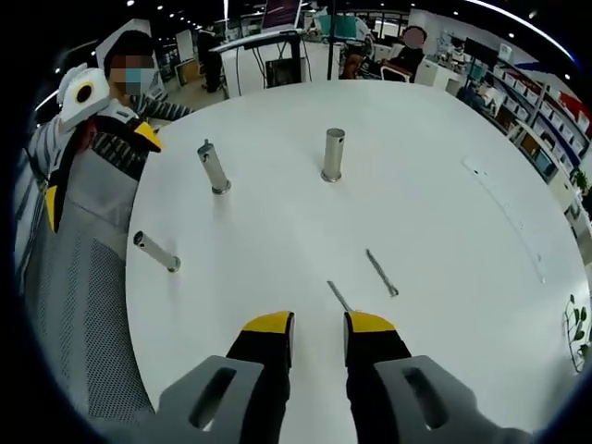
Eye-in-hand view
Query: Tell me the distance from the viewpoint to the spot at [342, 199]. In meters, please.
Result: 0.214 meters
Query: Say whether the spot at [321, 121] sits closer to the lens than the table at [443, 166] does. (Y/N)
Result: N
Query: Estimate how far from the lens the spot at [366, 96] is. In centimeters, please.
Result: 39.8 centimeters
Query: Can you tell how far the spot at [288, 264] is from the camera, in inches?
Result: 6.8 inches
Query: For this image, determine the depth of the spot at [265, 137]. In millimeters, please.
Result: 286 millimeters
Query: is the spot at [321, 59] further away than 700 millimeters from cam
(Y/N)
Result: Y
